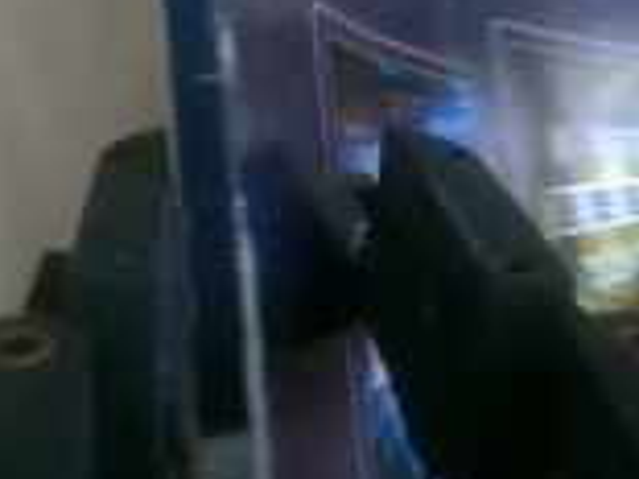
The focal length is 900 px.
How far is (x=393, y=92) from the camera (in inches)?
4.48

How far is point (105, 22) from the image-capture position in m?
0.123

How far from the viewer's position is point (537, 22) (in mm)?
140

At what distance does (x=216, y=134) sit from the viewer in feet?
0.286

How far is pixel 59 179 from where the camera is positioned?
119 mm

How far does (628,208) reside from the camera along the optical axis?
146mm

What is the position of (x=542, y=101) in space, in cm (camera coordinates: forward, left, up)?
(13.8, -3.3, 2.1)

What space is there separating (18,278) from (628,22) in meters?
0.107

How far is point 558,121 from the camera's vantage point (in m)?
0.139

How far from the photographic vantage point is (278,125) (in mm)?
93

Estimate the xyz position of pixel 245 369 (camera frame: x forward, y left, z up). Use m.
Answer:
(0.086, 0.007, -0.012)

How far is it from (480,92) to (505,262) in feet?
0.186

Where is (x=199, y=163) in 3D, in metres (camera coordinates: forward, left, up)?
(0.088, 0.012, 0.008)

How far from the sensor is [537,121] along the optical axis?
0.448 ft
